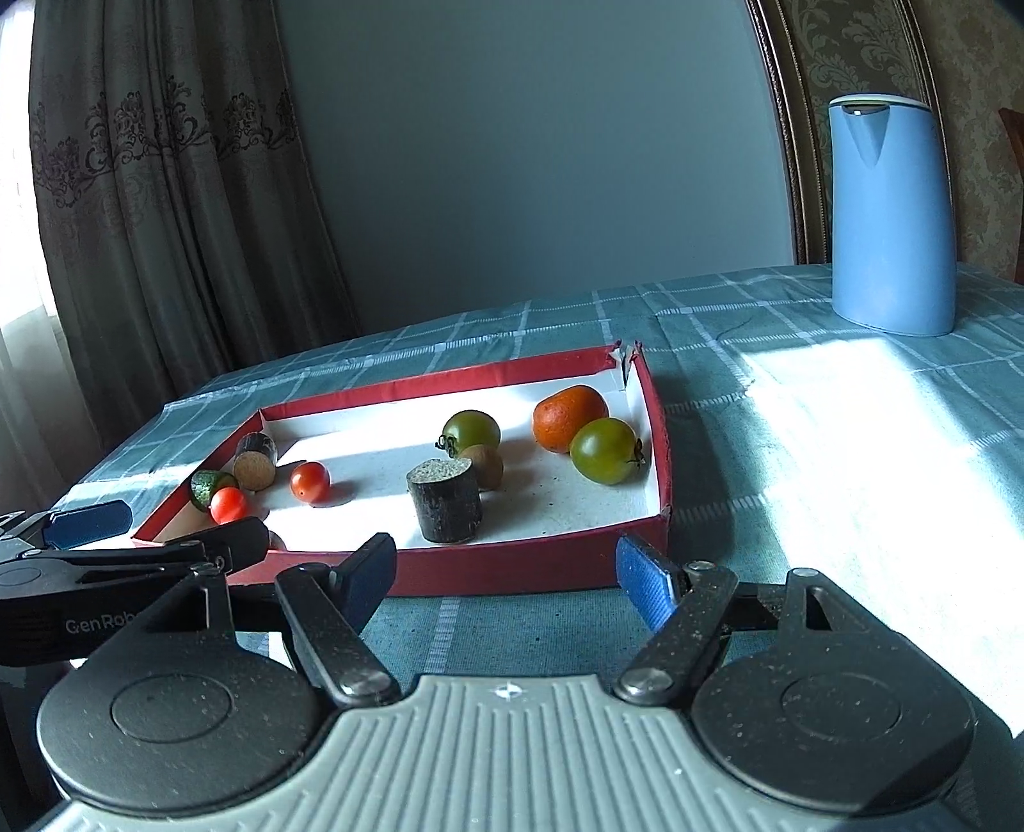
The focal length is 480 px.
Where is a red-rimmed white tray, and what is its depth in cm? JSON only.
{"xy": [552, 550], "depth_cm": 17.9}
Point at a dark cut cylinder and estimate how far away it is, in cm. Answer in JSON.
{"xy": [442, 486], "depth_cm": 22.7}
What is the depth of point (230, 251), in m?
0.964
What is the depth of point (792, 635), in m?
0.060
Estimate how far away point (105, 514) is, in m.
0.182
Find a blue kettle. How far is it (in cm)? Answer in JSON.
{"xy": [894, 246], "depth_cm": 31.1}
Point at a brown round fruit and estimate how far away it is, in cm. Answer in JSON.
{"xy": [488, 469], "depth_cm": 26.3}
